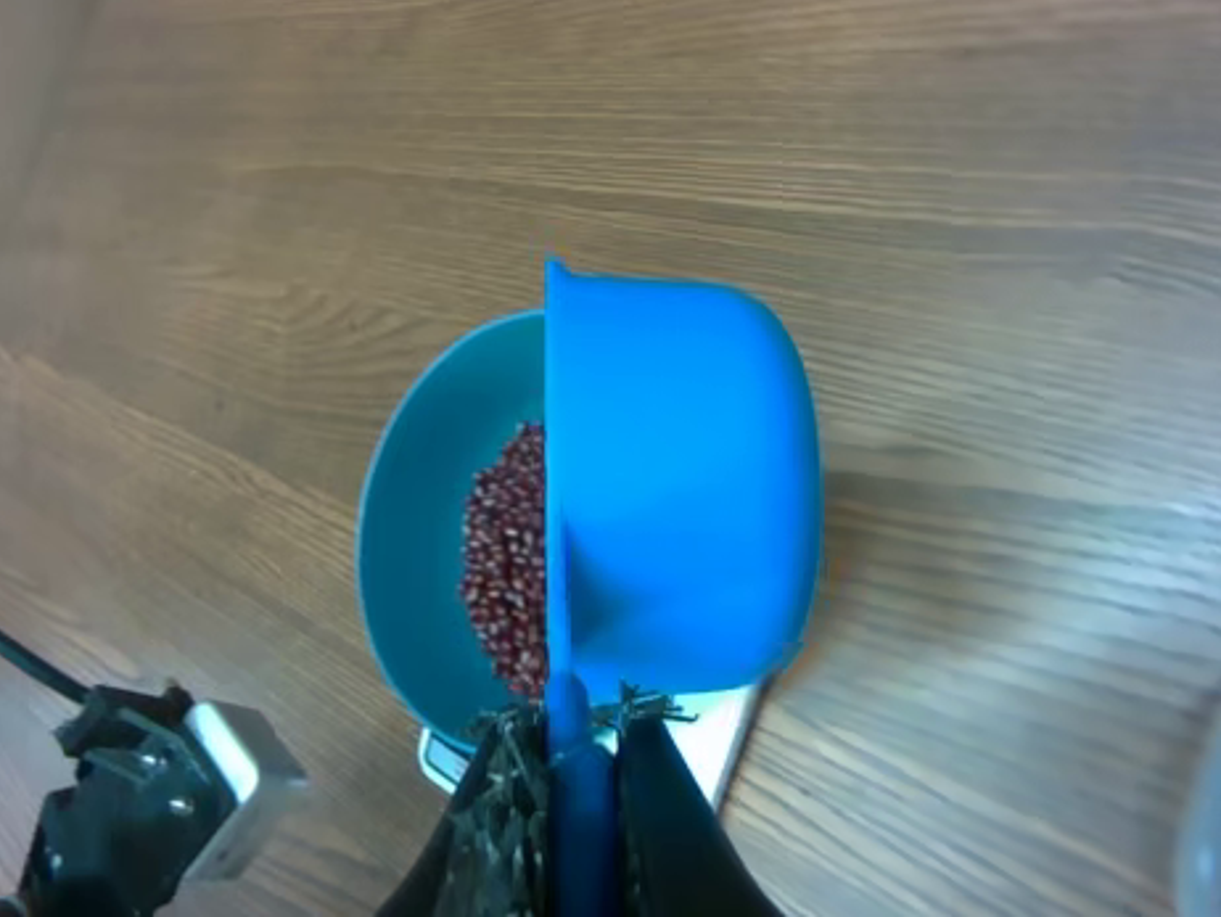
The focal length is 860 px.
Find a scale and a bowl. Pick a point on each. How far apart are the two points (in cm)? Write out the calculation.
Scale: at (714, 757), depth ≈ 34.7 cm
Bowl: at (463, 410), depth ≈ 37.9 cm
Difference in the image plane ≈ 17.7 cm
Depth difference = 37.9 - 34.7 = 3.2 cm
Straight-line distance = √(difference in the image plane² + depth difference²) = √(17.7² + 3.2²) = 18.0 cm
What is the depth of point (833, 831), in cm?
33.7
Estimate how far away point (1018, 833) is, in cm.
30.5
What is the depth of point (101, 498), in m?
0.661
